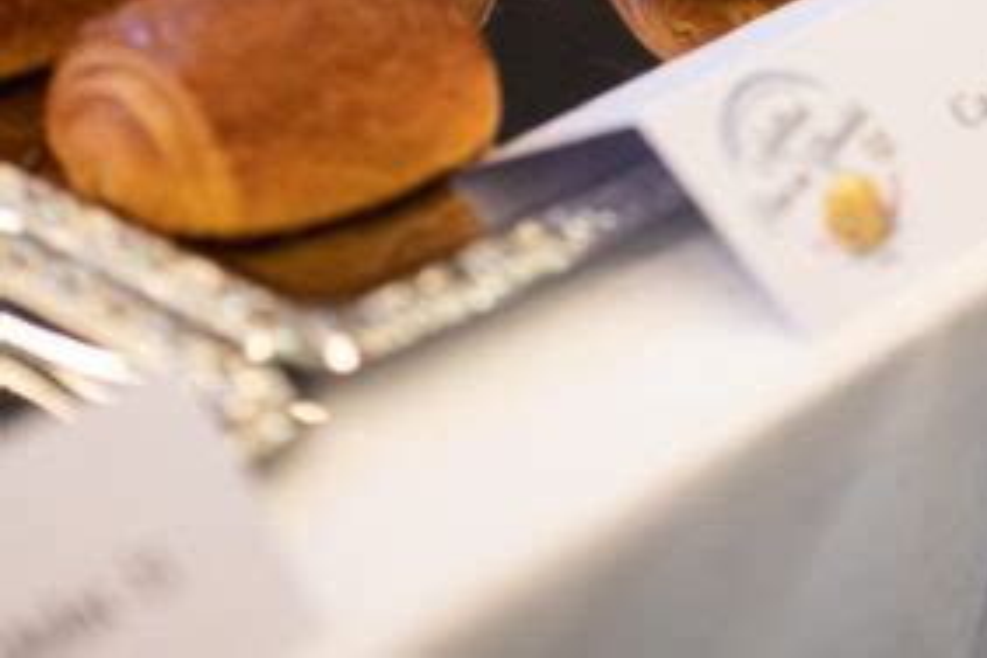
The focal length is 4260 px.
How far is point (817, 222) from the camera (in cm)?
99.3
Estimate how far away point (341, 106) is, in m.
0.991
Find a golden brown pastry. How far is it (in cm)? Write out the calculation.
Location: (271, 96)
Opposite edges: (47, 127), (491, 64)
Size in the image = sqrt((491 - 47)^2 + (127 - 64)^2) = 448 px
Physical size ≈ 10.5 cm
Distance from the camera = focal length * physical size / size in the image = 4260 * 10.5 / 448 = 99.8 cm
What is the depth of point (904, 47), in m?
1.032
